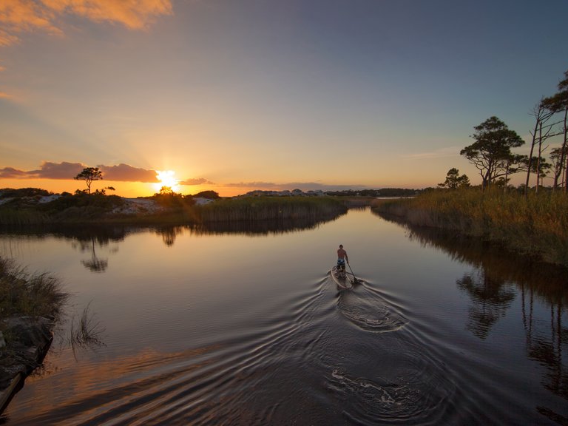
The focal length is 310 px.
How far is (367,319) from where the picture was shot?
23.9 ft

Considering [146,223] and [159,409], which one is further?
[146,223]

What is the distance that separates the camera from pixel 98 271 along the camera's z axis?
15.1m

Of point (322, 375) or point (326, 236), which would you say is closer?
point (322, 375)

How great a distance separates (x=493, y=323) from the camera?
6.80 metres

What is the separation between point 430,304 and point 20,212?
153 ft

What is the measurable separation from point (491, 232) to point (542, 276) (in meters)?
8.93

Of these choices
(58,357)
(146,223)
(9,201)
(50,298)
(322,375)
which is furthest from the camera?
(9,201)

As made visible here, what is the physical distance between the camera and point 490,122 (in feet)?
120

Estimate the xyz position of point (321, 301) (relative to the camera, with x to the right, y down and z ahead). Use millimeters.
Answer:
(1143, 2607, 8952)

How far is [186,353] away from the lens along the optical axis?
6161mm

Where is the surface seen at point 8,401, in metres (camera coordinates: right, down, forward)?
(-4.11, 2.85, 5.08)

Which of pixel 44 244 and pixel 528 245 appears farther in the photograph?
pixel 44 244

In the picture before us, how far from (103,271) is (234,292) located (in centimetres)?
787

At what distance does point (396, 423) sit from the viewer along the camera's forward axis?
375 cm

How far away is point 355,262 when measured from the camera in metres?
14.3

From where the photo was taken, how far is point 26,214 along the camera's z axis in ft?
129

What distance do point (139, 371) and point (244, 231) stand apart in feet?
76.1

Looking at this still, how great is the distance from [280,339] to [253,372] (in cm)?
137

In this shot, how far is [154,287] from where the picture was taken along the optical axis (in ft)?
38.8

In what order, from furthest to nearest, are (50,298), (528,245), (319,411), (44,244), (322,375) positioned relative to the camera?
(44,244) > (528,245) > (50,298) > (322,375) > (319,411)

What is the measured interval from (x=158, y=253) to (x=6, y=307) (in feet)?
39.4

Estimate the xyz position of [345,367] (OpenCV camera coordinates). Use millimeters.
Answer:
(1067, 2641, 5158)
